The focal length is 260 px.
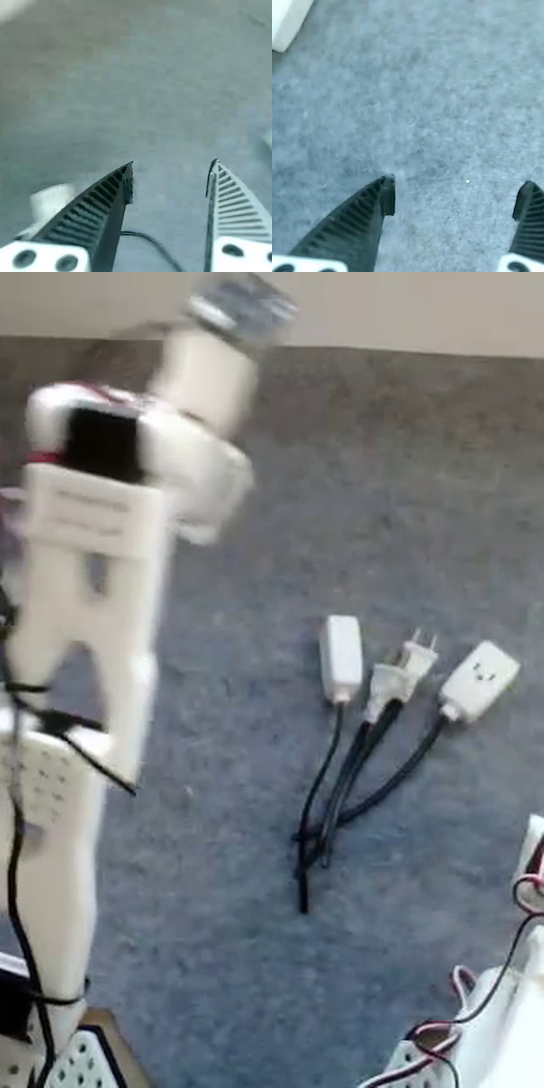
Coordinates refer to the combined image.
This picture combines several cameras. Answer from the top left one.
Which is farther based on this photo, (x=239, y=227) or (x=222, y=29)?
(x=222, y=29)

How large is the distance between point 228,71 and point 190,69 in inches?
1.37

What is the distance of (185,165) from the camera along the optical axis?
9.27 inches

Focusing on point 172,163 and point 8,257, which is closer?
point 8,257

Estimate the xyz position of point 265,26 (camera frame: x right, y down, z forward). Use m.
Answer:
(0.118, -0.100, 0.230)

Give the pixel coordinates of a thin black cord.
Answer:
(150, 238)

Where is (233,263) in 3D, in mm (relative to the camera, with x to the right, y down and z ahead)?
(27, 35, 69)

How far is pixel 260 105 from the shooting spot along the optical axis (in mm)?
223

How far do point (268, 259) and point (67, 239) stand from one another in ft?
0.199

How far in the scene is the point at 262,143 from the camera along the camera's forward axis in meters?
0.220

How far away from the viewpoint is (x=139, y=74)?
0.256 metres

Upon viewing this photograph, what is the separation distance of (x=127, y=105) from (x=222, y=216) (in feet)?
0.594

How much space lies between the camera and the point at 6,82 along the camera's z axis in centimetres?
29.4

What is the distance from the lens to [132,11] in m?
0.265

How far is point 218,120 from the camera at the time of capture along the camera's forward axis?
0.231 metres

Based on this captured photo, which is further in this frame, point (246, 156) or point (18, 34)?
point (18, 34)

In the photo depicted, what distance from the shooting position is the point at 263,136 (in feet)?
0.724

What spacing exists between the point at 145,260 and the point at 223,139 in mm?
133
